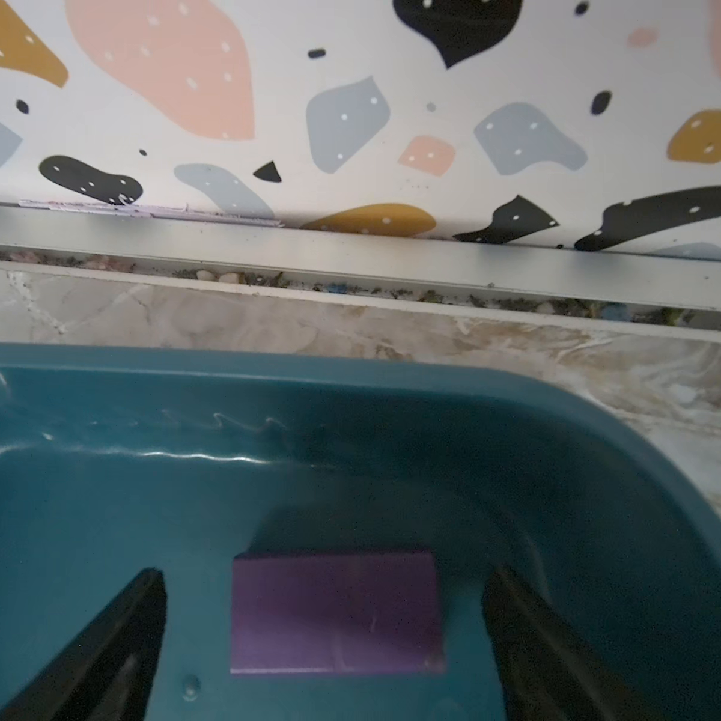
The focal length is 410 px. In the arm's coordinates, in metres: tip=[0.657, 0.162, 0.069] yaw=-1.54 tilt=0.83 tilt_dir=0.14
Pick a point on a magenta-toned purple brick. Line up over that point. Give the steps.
Magenta-toned purple brick: at (325, 611)
Spot straight below the gripper: (340, 575)
Offset right in the picture ≈ -0.004 m
Offset up in the picture ≈ -0.009 m
Picture right, in the arm's axes = (cos(yaw), sin(yaw)) = (cos(-1.54), sin(-1.54)) = (0.031, -1.000)
Picture up, in the arm's axes = (-sin(yaw), cos(yaw)) = (1.000, 0.031)
Move = offset right × picture right + offset up × picture up = -0.004 × (0.031, -1.000) + (-0.009) × (1.000, 0.031) = (-0.009, 0.004) m
Goal = tip + move = (0.657, 0.162) + (-0.009, 0.004) = (0.648, 0.166) m
Distance to move = √((-0.009)² + 0.004²) = 0.010 m
Already lined up (within 0.02 m)? 0.010 < 0.02, so yes
